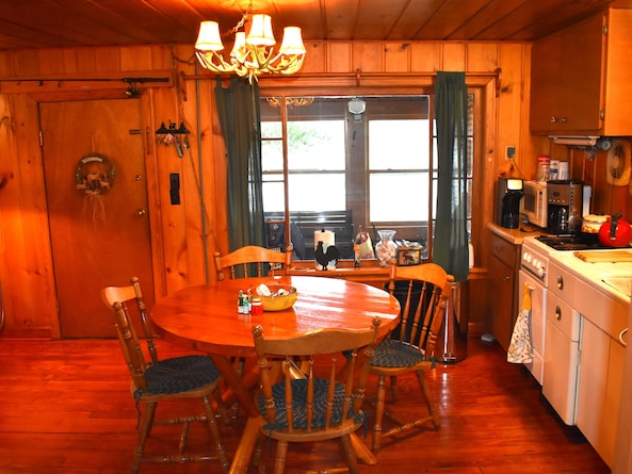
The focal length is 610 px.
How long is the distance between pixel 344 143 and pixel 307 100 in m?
0.68

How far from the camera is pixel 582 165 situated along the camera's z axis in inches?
158

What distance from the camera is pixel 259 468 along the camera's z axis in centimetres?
279

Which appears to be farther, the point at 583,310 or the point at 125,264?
the point at 125,264

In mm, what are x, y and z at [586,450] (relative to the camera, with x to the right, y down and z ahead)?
(1335, 1051, 3027)

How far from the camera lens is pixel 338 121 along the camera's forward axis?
507cm

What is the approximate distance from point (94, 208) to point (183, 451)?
233cm

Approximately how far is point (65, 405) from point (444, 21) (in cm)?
324

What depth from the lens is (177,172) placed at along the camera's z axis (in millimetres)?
4554

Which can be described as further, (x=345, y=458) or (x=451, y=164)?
(x=451, y=164)

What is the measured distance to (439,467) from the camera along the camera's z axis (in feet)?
9.56

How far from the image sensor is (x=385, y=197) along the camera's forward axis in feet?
17.4

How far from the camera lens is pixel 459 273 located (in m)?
4.40

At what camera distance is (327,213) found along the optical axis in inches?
201

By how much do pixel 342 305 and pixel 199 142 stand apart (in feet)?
6.85

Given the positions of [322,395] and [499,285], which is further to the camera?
[499,285]

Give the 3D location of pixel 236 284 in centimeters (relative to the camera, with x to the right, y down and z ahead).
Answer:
(-45, 27, 341)

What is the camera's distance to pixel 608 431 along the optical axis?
8.83 feet

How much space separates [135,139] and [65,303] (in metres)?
1.42

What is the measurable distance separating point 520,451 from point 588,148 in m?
1.94

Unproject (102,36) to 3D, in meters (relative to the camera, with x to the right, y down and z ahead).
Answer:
(-1.40, -1.32, 4.03)
